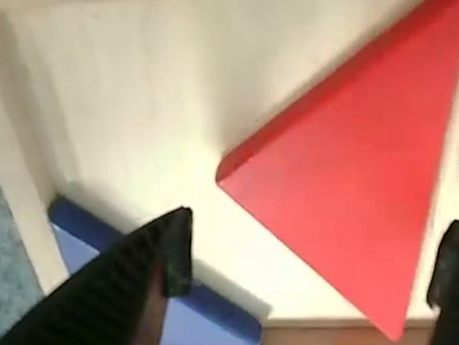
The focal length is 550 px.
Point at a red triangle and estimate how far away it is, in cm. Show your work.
Position in the image: (355, 160)
Edges: (272, 120), (441, 157)
Size in the image = sqrt((441 - 272)^2 + (157 - 120)^2) = 173 px
True size ≈ 3.7 cm
Distance = focal length * true size / size in the image = 550 * 3.7 / 173 = 11.8 cm
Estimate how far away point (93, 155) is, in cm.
13.6
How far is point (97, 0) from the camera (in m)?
0.11
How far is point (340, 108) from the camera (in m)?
0.11
